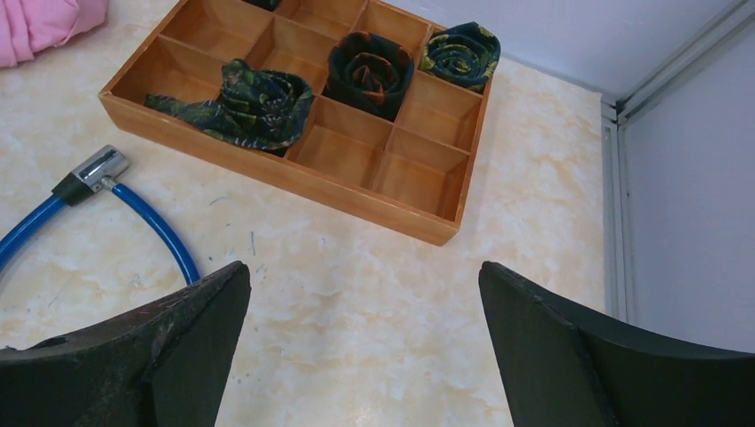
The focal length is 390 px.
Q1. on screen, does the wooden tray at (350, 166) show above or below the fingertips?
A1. Above.

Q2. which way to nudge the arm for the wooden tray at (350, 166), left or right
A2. Left.

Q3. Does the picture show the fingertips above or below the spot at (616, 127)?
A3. Below.

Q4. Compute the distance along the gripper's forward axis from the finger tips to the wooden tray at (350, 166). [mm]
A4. Approx. 227 millimetres.

